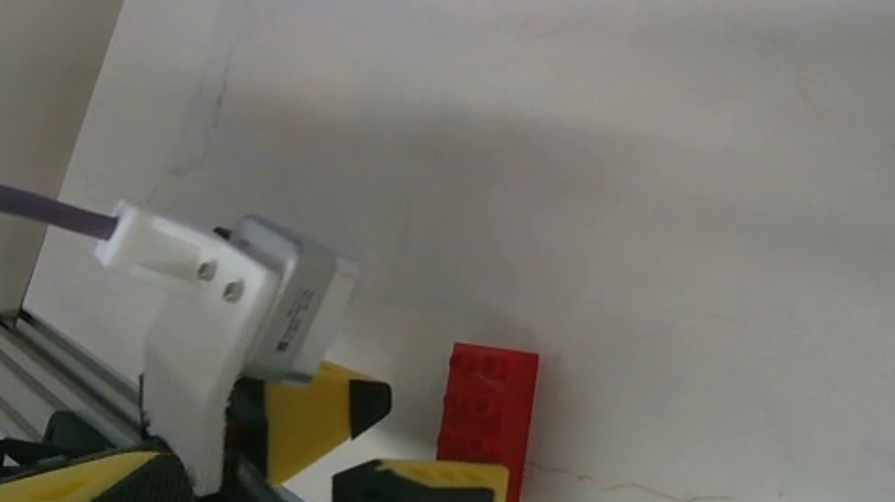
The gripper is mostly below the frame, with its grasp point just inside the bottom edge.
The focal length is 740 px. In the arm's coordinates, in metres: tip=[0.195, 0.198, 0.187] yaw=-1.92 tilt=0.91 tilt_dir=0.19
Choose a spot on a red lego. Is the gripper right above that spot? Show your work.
Red lego: pixel (493, 380)
Where the gripper would land: (854, 463)
Offset right in the image ≈ -0.131 m
Offset up in the image ≈ 0.030 m
Image right, in the arm's axes = (cos(yaw), sin(yaw)) = (cos(-1.92), sin(-1.92)) = (-0.342, -0.940)
Image up, in the arm's axes = (-sin(yaw), cos(yaw)) = (0.940, -0.342)
Move = offset right * image right + offset up * image up = -0.131 * (-0.342, -0.940) + 0.030 * (0.940, -0.342) = (0.073, 0.113) m
Target = tip + move = (0.195, 0.198) + (0.073, 0.113) = (0.268, 0.311) m
Length of the move = sqrt(0.073^2 + 0.113^2) = 0.135 m
Lined up (within 0.02 m)? 0.135 >= 0.02, so no
